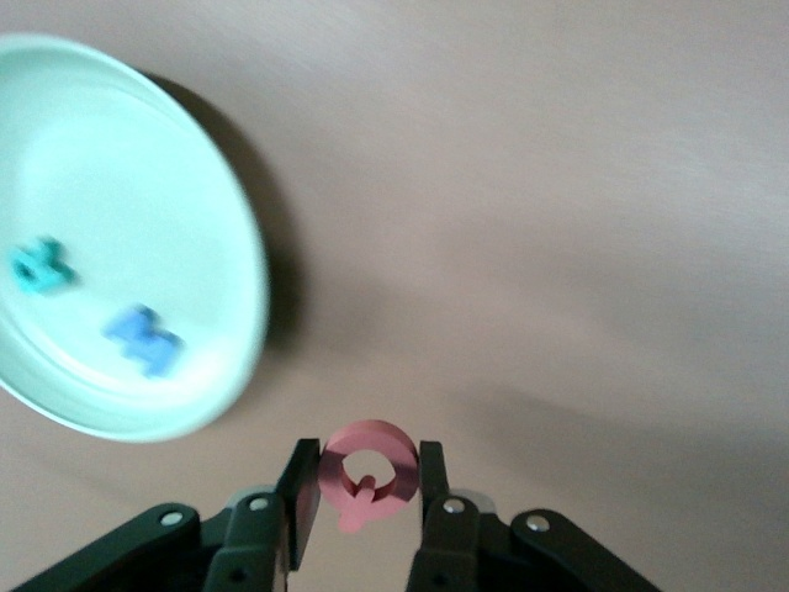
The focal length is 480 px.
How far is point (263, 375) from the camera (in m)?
0.265
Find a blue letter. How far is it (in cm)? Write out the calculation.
Location: (144, 339)
Edge pixels: (120, 313), (170, 366)
Size in pixels = √((170 - 120)² + (366 - 313)²) = 73 px
Real size ≈ 3.9 cm
Distance = focal length × real size / size in pixels = 480 × 3.9 / 73 = 25.6 cm
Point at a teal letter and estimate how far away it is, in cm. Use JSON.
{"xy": [41, 265], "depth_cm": 25.6}
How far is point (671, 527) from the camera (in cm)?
25.2
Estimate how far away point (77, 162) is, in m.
0.241
